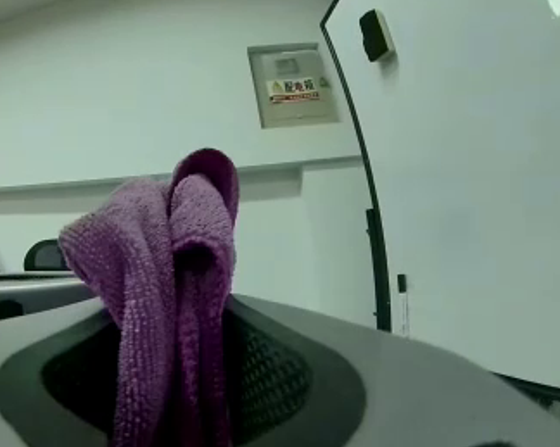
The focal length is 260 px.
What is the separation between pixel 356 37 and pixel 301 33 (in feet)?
3.688

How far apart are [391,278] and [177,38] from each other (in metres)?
1.662

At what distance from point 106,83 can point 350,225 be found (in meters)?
1.635

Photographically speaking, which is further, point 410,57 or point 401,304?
point 401,304

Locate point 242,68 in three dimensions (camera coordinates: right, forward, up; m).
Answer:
(-0.169, 1.353, 0.897)

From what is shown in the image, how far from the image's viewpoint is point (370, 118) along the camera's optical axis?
0.634m

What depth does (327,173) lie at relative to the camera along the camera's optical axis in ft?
4.736

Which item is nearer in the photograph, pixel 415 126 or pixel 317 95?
pixel 415 126

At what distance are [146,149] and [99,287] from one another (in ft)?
4.493

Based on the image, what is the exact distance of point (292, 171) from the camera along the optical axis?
4.898 ft

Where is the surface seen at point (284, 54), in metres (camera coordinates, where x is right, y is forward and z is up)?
(0.088, 1.443, 1.023)

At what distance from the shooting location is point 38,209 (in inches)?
44.92

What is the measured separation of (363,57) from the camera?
0.595m

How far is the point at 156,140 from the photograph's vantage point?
121.8 cm

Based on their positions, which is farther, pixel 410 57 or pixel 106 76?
pixel 106 76

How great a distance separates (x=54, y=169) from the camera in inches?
42.37

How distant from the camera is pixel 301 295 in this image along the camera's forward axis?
147.6cm
